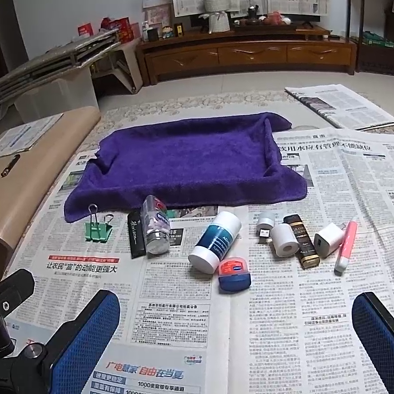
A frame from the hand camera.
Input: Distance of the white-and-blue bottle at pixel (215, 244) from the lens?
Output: ~307 mm
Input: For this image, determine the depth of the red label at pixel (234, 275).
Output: ~285 mm
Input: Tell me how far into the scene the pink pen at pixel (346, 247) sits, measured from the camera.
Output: ~286 mm
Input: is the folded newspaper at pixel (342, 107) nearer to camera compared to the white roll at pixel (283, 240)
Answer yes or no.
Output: no
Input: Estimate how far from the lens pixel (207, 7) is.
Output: ~1792 mm
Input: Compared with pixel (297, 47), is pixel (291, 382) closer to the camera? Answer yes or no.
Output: yes
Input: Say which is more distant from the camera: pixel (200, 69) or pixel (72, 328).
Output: pixel (200, 69)
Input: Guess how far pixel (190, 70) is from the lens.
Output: ~2131 mm
